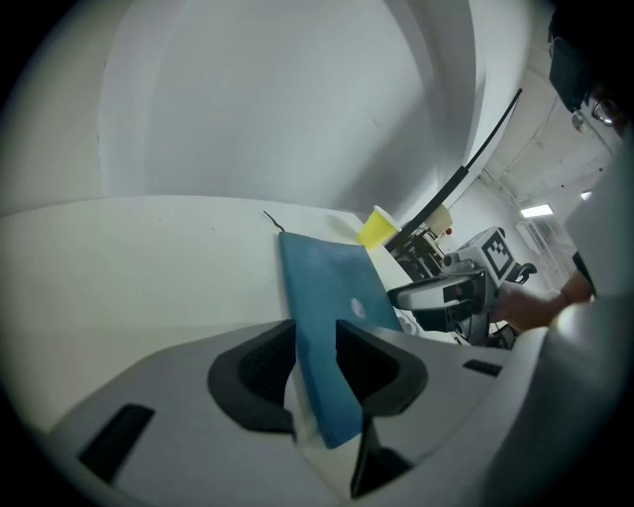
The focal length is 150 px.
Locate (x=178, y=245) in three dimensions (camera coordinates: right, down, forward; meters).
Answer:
(-0.129, -0.006, 0.111)

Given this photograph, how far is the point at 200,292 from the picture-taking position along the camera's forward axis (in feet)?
0.328

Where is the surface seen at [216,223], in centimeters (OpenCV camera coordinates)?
(-11.4, -3.2, 15.1)

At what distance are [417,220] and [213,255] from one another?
0.669 m

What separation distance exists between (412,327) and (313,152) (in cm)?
50.3

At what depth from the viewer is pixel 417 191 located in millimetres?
1146

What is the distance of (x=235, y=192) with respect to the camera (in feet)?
1.228

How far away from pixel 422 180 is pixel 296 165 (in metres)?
1.161

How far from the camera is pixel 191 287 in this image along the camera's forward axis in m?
0.098

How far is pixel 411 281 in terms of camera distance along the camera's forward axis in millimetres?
342

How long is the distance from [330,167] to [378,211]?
31.2 cm

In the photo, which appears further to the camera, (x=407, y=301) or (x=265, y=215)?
(x=265, y=215)

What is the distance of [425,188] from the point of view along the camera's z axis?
119.8 centimetres

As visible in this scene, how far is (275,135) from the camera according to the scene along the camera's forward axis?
1.003 ft

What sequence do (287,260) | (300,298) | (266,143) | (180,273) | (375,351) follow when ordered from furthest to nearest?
(266,143)
(287,260)
(300,298)
(180,273)
(375,351)

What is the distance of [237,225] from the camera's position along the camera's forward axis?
16.7 centimetres

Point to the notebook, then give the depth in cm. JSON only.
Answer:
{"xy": [326, 298], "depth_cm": 15.5}

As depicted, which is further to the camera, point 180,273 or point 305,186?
point 305,186
